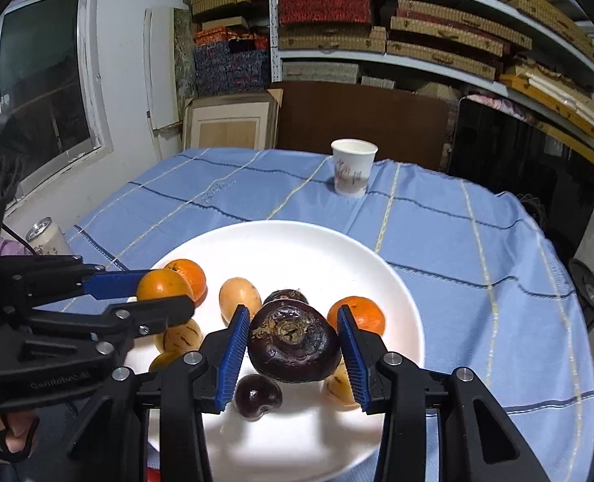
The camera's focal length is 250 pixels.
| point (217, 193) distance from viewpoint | 0.420 metres |
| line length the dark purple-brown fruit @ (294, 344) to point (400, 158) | 1.188 metres |
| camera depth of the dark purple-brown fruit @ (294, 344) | 0.105 metres |
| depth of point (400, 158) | 1.088 metres |
